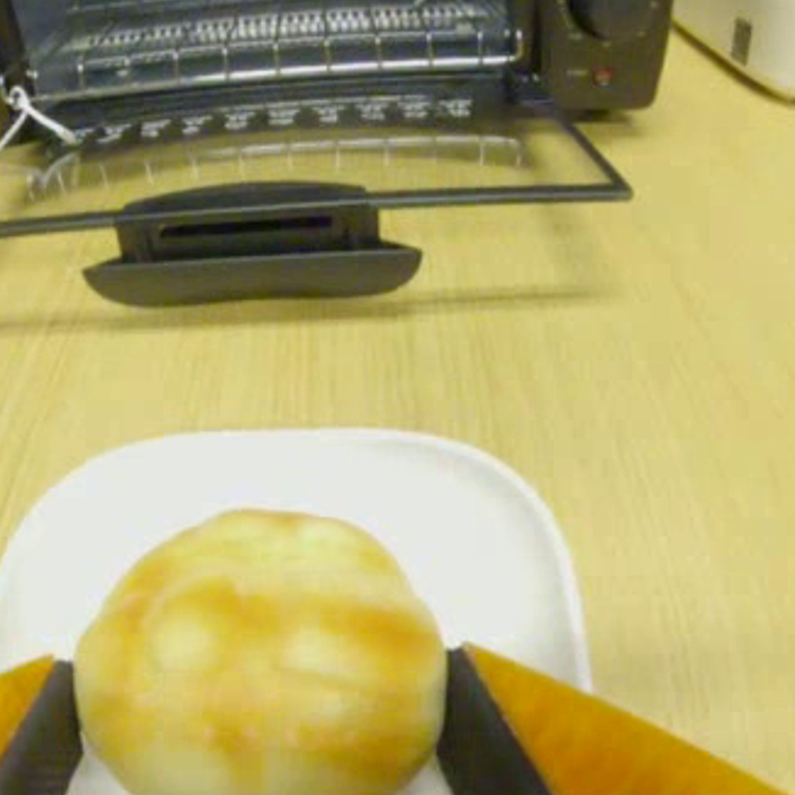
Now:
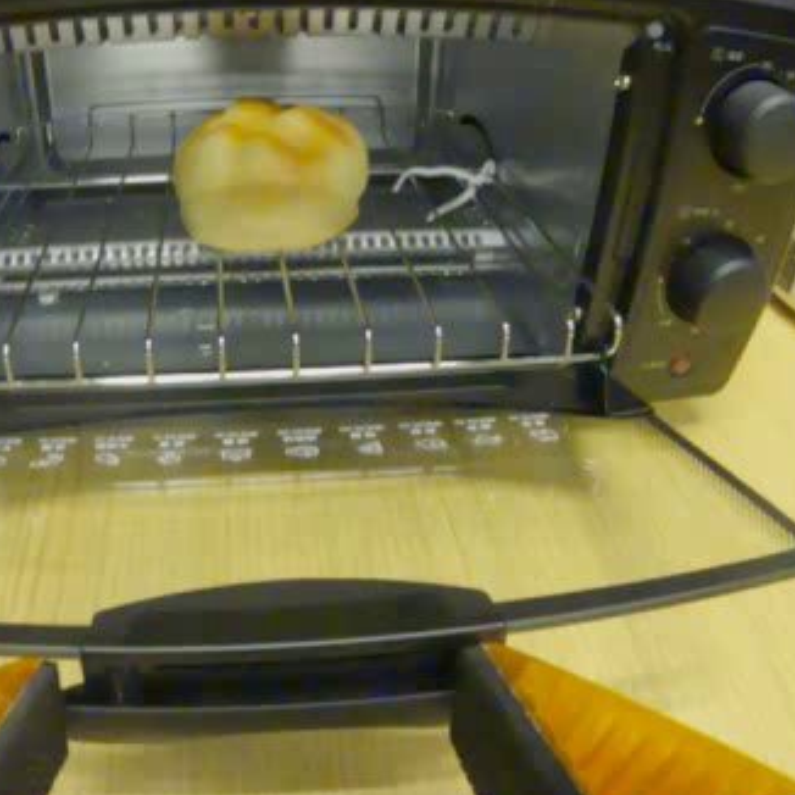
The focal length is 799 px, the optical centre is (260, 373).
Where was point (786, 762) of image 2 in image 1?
[684, 343]
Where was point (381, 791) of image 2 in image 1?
[325, 325]
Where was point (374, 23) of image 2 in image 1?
out of view
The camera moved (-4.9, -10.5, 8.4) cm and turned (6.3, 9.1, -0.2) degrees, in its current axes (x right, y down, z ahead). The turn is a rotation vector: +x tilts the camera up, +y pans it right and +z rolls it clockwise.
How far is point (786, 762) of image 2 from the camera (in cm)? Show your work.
In image 1: (684, 343)
Lens distortion: too large to triangulate
Depth by eye ~ 15.6 cm
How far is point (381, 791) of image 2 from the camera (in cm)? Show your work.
In image 1: (325, 325)
Lens distortion: too large to triangulate
Depth by eye ~ 16.7 cm
